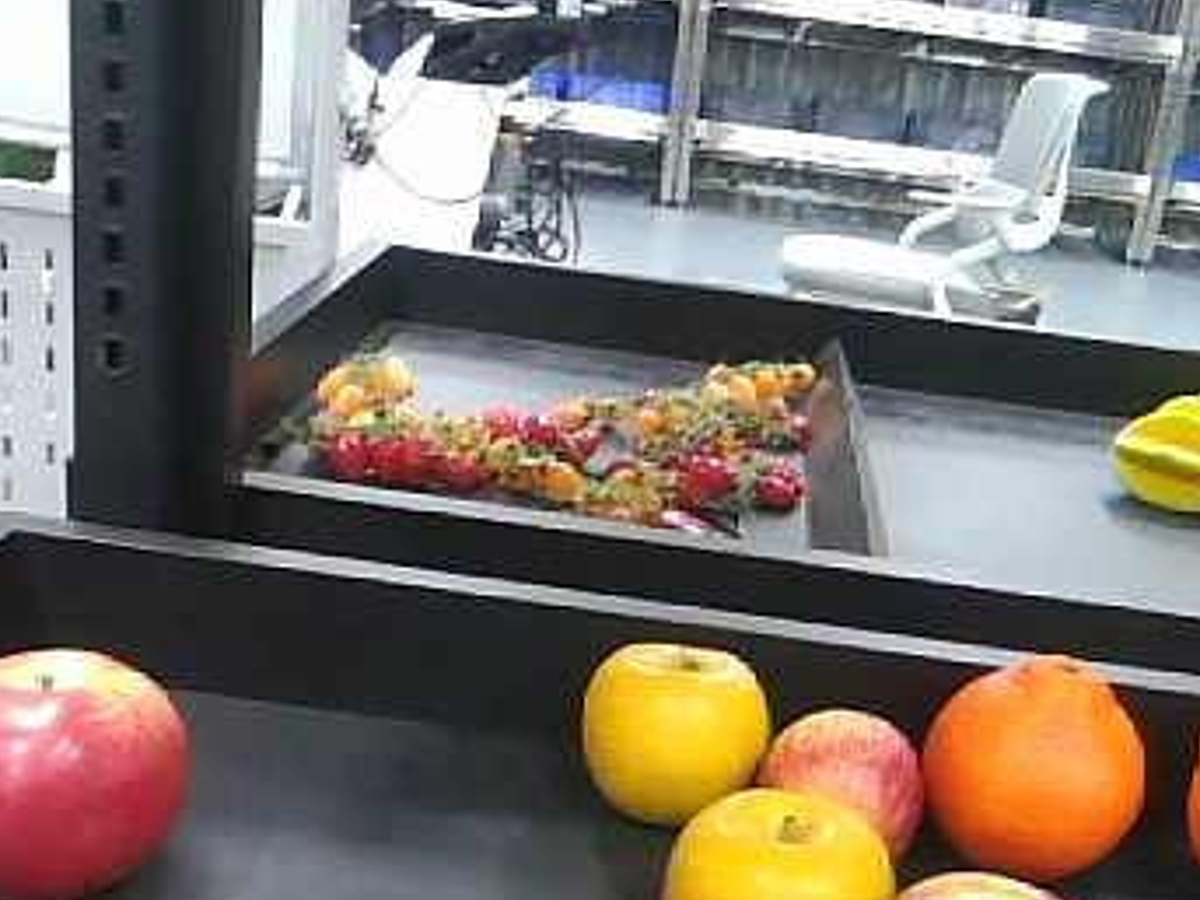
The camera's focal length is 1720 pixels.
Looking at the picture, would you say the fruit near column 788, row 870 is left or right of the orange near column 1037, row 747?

left

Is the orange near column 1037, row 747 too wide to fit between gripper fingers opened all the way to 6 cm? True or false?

True.

